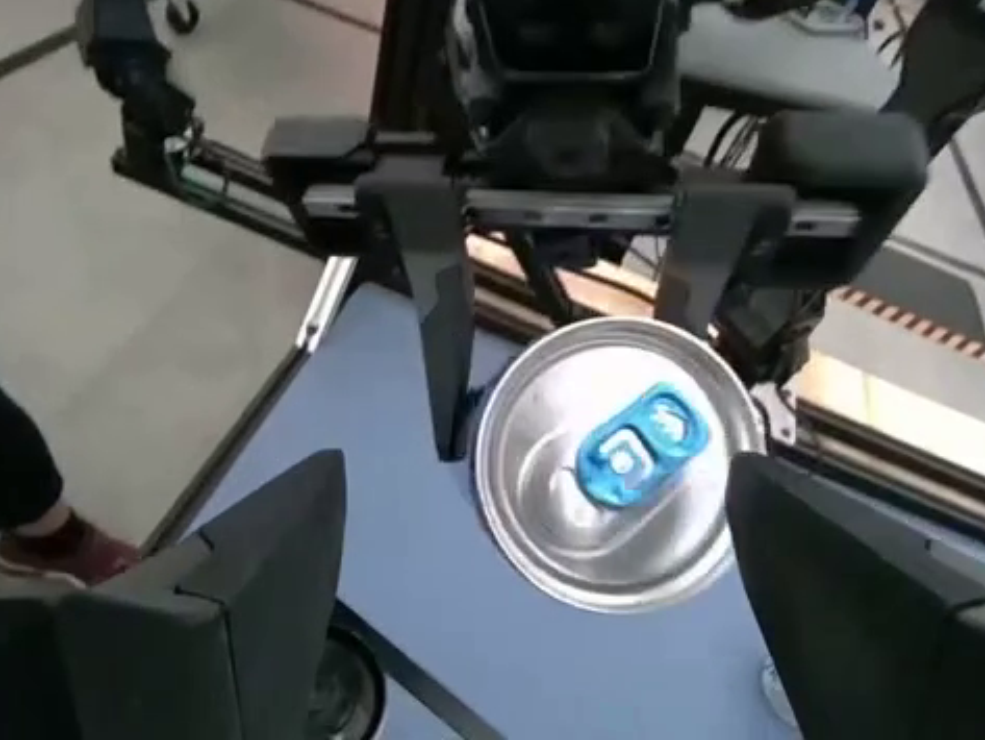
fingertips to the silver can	right: 1.4 cm, then up: 0.5 cm, then forward: 1.3 cm
